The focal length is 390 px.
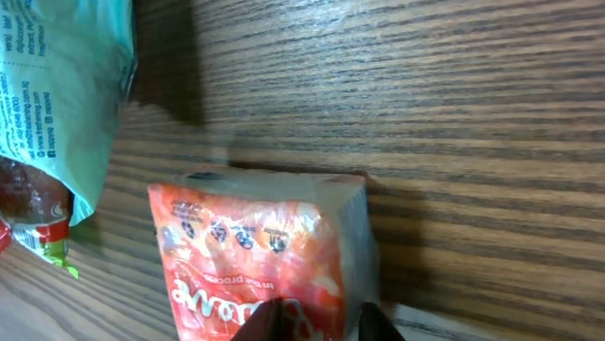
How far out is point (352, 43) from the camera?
0.089 m

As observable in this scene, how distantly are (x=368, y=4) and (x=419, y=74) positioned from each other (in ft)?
0.063

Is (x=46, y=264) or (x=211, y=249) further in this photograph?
(x=46, y=264)

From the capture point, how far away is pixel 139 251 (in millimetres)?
173

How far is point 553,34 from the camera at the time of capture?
0.220 ft

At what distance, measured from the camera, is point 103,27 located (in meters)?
0.114

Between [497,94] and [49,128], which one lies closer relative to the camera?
[497,94]

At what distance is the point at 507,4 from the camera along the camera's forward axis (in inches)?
2.75

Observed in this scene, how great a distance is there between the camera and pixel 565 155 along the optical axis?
0.071m

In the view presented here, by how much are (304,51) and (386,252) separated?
0.056 meters

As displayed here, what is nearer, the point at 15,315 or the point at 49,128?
the point at 49,128

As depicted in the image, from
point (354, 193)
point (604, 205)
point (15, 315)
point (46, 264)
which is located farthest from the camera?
point (15, 315)

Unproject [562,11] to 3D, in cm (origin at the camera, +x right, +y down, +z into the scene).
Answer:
(4.6, -2.8, 6.5)

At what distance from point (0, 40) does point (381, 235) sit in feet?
0.340

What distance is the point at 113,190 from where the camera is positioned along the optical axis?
0.560ft

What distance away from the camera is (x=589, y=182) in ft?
0.229

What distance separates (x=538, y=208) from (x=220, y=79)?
0.090 metres

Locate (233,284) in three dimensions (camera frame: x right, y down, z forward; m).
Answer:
(-0.017, 0.028, 0.095)

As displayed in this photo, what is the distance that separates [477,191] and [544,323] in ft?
0.109

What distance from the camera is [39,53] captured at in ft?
0.329

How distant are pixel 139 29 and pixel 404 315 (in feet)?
0.400

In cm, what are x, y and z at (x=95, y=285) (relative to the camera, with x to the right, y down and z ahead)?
(-11.2, 6.3, 21.1)

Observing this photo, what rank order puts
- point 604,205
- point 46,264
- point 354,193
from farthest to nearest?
point 46,264
point 354,193
point 604,205
